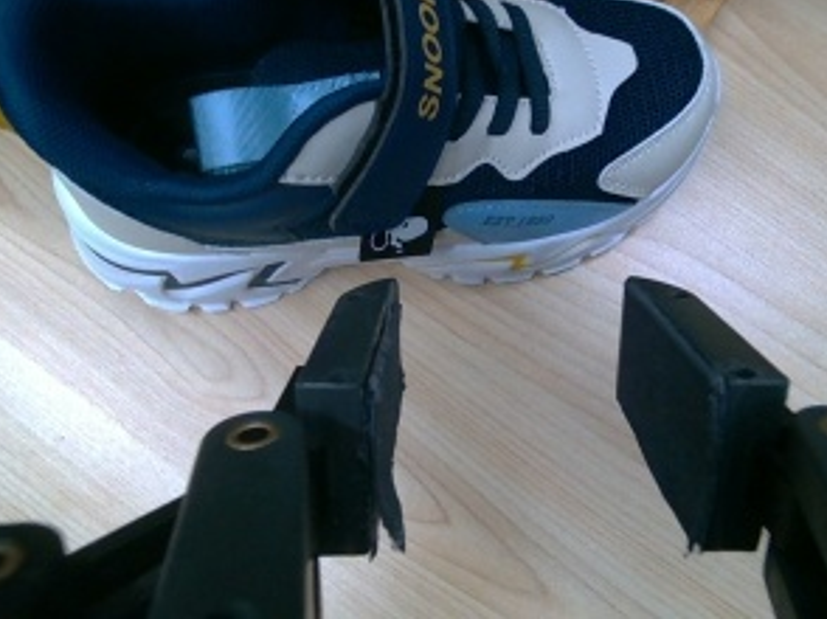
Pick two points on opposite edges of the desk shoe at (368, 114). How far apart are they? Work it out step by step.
Actual size ≈ 19.0 cm
Opposite edges: (33, 148), (715, 79)
Size in the image = √((715 − 33)² + (148 − 79)²) = 685 px
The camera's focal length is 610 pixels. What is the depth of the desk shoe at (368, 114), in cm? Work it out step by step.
Depth = focal length × actual size ÷ size in the image = 610 × 19.0 ÷ 685 = 16.9 cm
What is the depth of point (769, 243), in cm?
23.4
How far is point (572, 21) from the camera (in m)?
0.20
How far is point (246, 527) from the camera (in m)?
0.06
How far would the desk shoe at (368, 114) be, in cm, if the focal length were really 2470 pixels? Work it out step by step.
Depth = focal length × actual size ÷ size in the image = 2470 × 19.0 ÷ 685 = 68.5 cm
